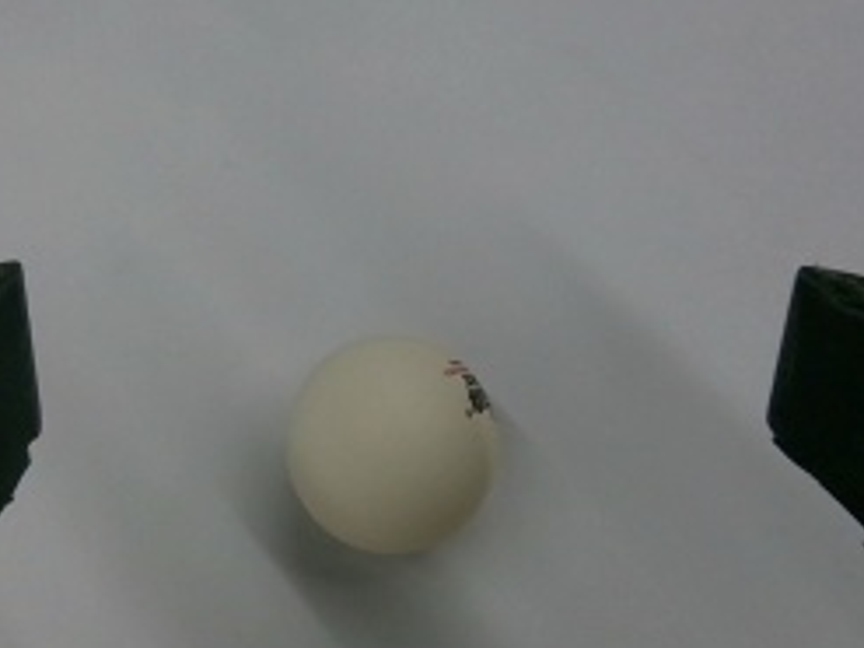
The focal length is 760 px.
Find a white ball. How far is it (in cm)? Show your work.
Location: (393, 446)
Edges: (375, 550), (410, 343)
Size in the image = √((410 - 375)² + (550 - 343)²) = 210 px
Real size ≈ 3.7 cm
Distance = focal length · real size / size in the image = 760 · 3.7 / 210 = 13.4 cm
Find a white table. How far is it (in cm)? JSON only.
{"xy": [578, 89], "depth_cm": 21.3}
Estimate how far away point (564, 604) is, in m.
0.149
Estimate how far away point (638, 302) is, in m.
0.182
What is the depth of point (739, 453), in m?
0.166
